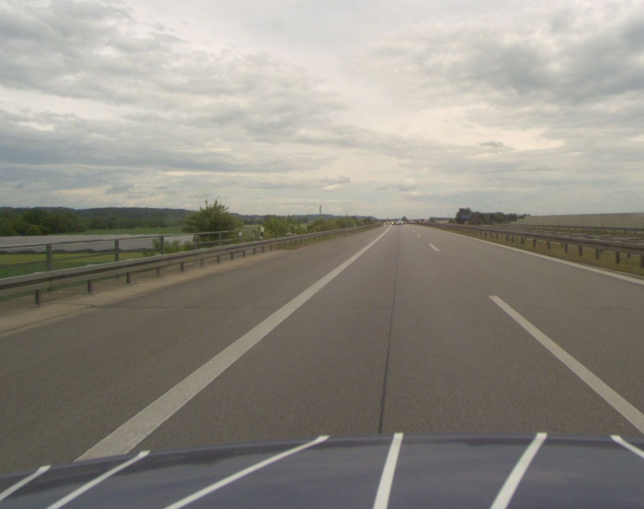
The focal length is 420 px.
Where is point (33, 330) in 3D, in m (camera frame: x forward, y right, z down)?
(8.00, -4.54, 1.19)

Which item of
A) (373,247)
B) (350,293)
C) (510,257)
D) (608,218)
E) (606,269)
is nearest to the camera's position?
(350,293)

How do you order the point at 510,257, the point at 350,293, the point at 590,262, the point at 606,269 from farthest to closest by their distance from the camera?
the point at 510,257, the point at 590,262, the point at 606,269, the point at 350,293

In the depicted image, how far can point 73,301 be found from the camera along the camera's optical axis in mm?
10333

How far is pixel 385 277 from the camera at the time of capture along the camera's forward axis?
1196cm

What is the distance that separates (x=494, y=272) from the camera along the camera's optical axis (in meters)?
11.6

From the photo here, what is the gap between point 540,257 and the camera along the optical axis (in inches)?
588

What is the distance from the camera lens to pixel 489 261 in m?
14.6

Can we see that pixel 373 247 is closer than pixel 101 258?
No

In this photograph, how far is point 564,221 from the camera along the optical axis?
54935mm

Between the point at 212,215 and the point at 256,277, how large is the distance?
13177 mm

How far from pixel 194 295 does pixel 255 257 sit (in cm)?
958

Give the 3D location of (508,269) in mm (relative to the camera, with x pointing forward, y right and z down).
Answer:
(12073, 5691, 464)

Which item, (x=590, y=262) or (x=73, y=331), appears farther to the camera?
(x=590, y=262)

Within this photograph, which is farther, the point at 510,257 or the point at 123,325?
the point at 510,257

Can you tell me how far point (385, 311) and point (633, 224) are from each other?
4254 centimetres

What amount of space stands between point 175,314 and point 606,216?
4934cm

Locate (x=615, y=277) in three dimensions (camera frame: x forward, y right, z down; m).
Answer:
(9.48, 7.34, 0.62)

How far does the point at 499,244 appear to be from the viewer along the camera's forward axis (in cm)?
2298

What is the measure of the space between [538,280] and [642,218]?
36596 mm

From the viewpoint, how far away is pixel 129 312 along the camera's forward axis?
9.22 metres

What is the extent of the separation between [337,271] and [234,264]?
5064mm

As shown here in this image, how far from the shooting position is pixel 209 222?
25.1 meters
